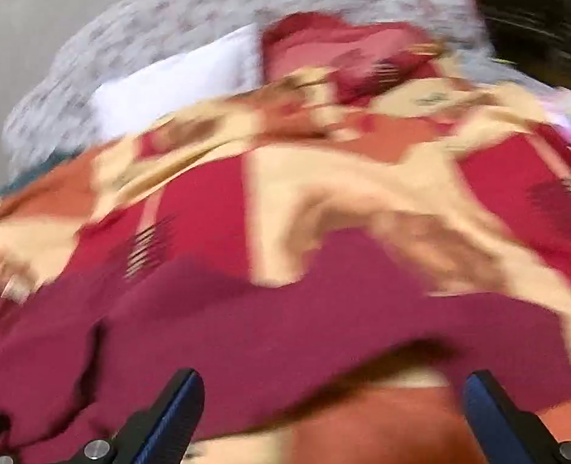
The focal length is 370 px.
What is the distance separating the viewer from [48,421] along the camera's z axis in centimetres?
19.9

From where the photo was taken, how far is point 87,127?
2.716 feet

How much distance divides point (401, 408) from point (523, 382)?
7.9 centimetres

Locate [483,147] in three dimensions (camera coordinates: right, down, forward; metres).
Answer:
(0.222, -0.102, 0.377)

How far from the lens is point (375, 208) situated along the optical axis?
0.358 meters

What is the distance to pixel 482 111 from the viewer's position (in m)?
0.419

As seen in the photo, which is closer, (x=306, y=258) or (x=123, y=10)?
(x=306, y=258)

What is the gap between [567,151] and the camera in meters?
0.324

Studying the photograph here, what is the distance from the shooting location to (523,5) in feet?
2.340

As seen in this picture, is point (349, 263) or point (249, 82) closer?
point (349, 263)

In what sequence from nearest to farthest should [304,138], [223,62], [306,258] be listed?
[306,258] < [304,138] < [223,62]

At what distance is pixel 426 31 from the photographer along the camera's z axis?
2.446 ft

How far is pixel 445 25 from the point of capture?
2.437 feet

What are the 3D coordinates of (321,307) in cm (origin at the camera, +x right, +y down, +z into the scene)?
(2.0, 4.2, 20.4)

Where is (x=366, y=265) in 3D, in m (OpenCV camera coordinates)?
(0.048, 0.020, 0.215)

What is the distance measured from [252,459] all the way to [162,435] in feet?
0.403

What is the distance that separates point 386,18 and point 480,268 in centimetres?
71.1

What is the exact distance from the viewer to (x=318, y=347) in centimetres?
18.3

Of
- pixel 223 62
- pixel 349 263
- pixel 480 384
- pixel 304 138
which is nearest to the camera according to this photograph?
pixel 480 384

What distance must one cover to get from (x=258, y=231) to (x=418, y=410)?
0.213 meters

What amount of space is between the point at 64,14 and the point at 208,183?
3.466 ft

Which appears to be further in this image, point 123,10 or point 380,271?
point 123,10

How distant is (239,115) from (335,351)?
390mm
